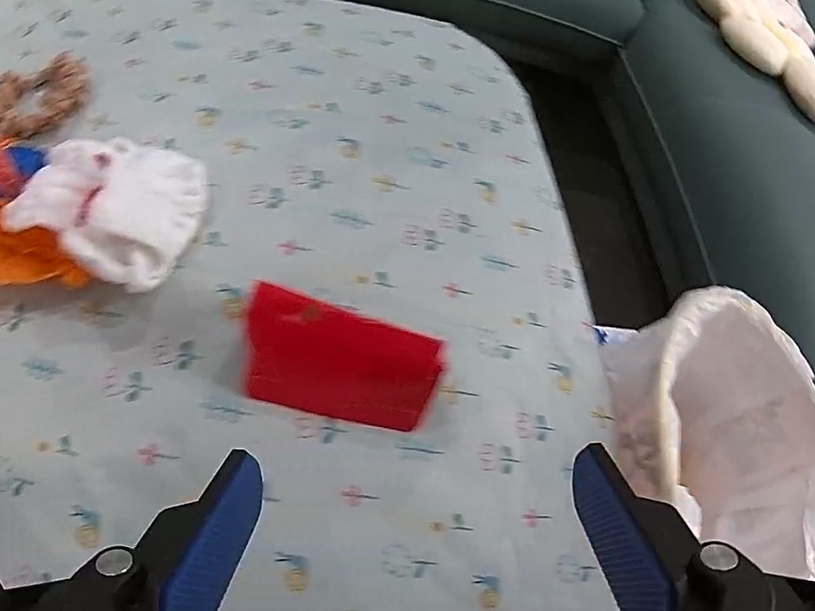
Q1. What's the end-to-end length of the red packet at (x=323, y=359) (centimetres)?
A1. 9.1 cm

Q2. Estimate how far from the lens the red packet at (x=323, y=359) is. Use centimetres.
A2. 23.8 cm

